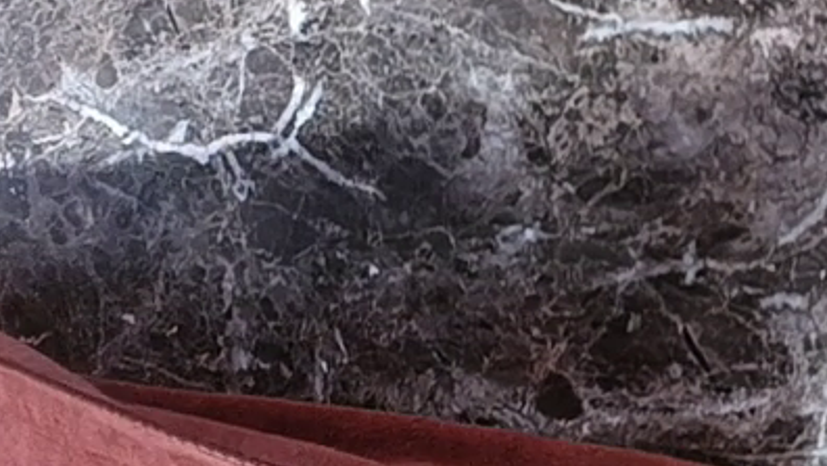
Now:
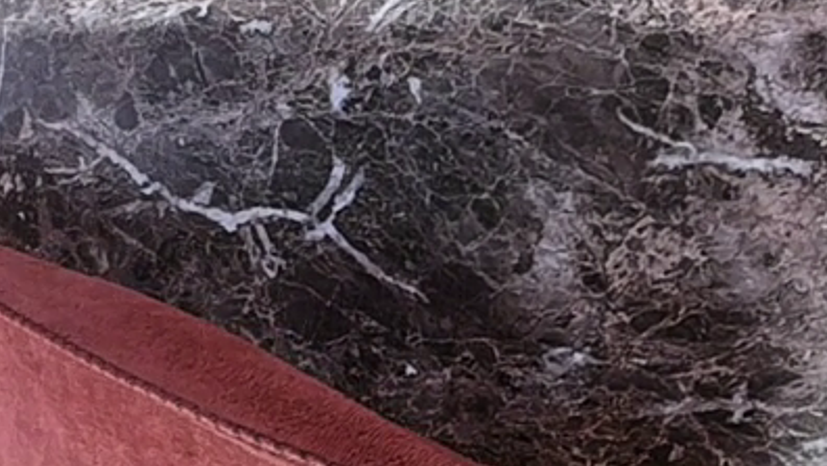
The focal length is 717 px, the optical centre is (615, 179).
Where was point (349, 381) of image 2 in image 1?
[318, 290]
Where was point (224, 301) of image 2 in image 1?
[200, 233]
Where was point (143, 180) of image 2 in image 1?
[123, 132]
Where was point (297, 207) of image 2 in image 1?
[263, 129]
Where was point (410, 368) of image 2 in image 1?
[373, 268]
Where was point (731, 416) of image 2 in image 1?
[684, 278]
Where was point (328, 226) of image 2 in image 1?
[292, 142]
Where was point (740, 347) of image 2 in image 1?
[684, 205]
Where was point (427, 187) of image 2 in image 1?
[379, 89]
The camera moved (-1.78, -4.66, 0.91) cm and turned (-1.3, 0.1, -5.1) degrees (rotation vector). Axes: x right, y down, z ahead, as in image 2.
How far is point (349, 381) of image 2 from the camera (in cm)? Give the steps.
In image 1: (318, 290)
Lens distortion: too large to triangulate
Depth by eye ≈ 23.9 cm
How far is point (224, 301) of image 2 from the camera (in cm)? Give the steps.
In image 1: (200, 233)
Lens distortion: too large to triangulate
Depth by eye ≈ 24.9 cm
